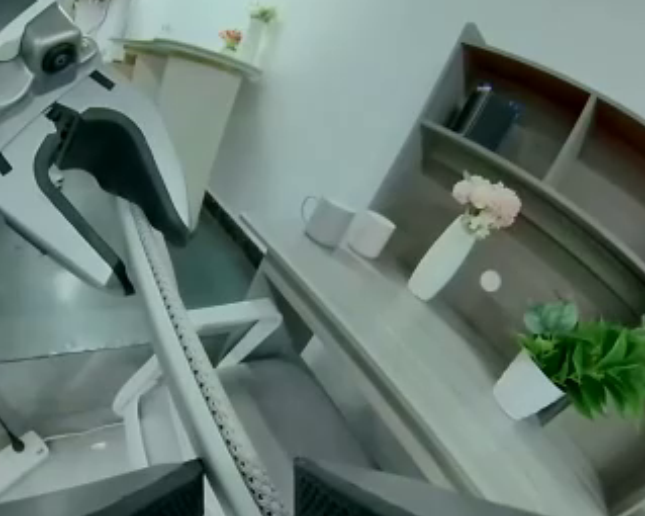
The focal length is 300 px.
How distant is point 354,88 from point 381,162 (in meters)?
0.30

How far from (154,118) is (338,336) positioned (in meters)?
0.41

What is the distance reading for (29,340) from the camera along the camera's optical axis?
0.51m

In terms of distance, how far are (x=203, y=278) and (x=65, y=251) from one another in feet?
3.46

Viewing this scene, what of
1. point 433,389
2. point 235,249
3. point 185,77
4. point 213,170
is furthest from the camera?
point 213,170

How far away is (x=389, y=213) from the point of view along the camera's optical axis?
84.5cm

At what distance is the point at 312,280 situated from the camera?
523mm

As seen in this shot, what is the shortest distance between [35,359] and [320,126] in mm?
1159

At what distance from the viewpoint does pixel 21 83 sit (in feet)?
0.28

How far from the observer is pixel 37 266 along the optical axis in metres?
0.70

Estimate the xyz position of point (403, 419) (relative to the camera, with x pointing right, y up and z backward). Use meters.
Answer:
(0.126, -0.228, -0.408)

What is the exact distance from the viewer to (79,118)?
12.5cm

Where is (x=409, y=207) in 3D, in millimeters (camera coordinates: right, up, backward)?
(240, 141, -865)

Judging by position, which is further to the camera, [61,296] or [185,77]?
[185,77]

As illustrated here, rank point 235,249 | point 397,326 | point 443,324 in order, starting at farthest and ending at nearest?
point 235,249
point 443,324
point 397,326

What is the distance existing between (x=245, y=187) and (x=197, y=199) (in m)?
0.26

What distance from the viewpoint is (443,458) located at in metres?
0.35

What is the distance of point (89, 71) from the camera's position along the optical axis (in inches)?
4.84

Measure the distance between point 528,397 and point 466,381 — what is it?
11.2 centimetres

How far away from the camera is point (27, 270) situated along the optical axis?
2.198ft

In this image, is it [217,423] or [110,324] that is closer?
[217,423]

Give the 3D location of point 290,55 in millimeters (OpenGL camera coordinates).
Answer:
(-103, 867, -1226)
